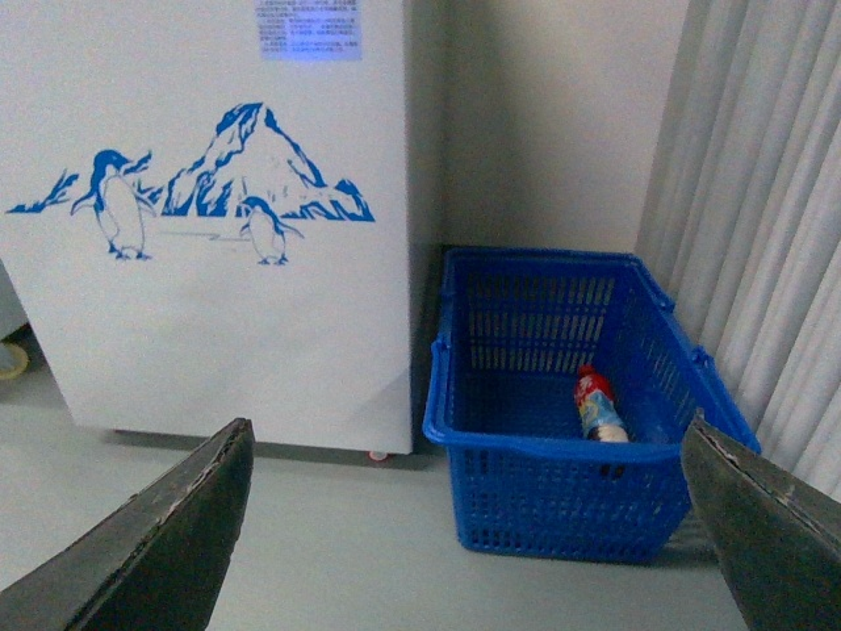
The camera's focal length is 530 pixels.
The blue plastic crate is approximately 32.5 centimeters in width.
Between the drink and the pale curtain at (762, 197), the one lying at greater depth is the drink.
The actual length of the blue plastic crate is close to 46.5 centimeters.
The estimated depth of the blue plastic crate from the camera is 59.4 centimeters.
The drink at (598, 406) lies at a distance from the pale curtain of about 35.8 centimeters.
